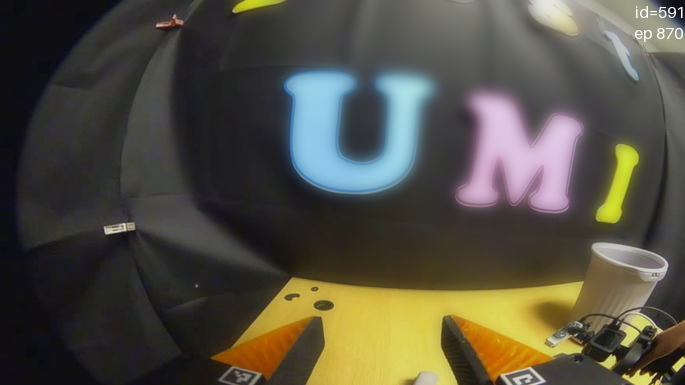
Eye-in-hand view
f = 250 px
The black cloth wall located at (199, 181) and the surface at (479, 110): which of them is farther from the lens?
black cloth wall located at (199, 181)
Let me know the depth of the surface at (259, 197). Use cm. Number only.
57.4
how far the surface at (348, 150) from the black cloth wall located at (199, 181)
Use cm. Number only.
41.3
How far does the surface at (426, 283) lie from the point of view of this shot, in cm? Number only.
59.0
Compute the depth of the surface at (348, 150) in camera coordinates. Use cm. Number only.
51.7
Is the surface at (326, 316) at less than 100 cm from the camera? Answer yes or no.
yes
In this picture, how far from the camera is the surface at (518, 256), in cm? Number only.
52.8
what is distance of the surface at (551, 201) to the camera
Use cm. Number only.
46.6
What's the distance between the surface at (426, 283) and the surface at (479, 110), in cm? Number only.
51.0
